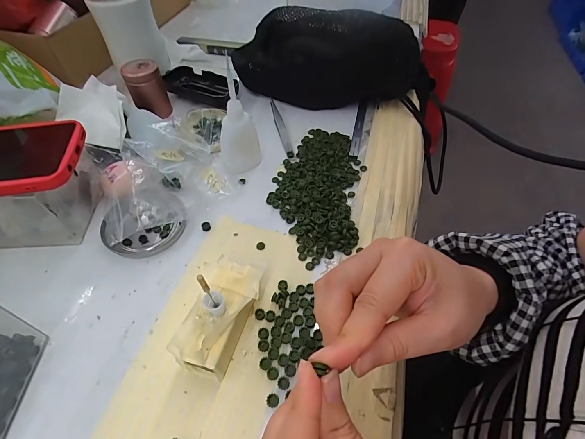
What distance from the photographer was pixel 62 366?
9.49 inches

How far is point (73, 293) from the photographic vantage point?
10.96 inches

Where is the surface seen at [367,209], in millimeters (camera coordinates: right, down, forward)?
(78, -10, 330)

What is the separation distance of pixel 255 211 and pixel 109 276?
0.148 m

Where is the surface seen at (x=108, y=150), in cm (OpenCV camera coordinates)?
(-20.9, -7.8, 36.1)

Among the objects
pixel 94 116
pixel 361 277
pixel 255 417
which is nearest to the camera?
pixel 361 277

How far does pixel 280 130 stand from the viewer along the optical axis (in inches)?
16.20

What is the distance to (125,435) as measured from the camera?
0.216 m

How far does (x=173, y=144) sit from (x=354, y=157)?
207mm

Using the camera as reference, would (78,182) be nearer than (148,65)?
Yes

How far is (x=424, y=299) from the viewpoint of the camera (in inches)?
7.20

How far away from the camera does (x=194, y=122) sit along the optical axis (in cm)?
41.8

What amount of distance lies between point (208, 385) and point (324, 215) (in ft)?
0.575

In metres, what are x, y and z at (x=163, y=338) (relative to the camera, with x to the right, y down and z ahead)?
(-0.103, 0.096, 0.255)

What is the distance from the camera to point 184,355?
20.9cm

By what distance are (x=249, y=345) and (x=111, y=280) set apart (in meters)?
0.142

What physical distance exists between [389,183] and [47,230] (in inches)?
13.44

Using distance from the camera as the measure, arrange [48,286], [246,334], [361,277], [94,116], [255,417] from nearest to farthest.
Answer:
1. [361,277]
2. [255,417]
3. [246,334]
4. [48,286]
5. [94,116]

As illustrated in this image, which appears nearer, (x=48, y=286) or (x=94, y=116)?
(x=48, y=286)

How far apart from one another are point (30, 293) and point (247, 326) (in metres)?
0.194

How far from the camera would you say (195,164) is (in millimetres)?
360

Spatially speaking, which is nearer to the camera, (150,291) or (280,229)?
(150,291)

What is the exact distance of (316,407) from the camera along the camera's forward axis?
0.141m
